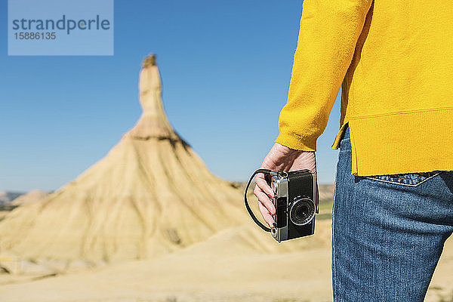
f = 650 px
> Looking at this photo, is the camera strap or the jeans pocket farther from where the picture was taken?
camera strap
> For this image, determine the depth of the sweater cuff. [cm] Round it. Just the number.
117
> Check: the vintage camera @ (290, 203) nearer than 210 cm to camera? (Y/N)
Y.
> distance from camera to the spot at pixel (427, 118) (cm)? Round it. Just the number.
105
